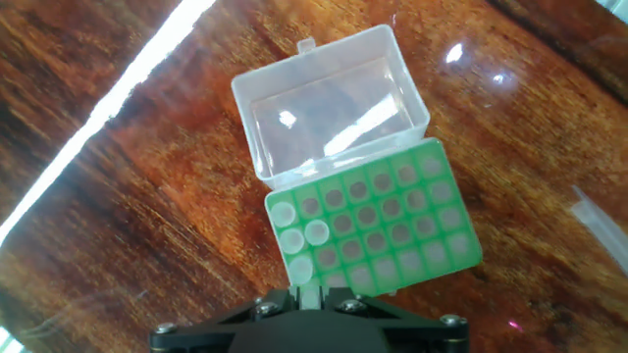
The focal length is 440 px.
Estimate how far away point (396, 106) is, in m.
0.424
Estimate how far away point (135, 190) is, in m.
0.436
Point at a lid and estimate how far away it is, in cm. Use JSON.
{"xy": [332, 108], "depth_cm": 42.7}
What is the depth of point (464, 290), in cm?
42.1
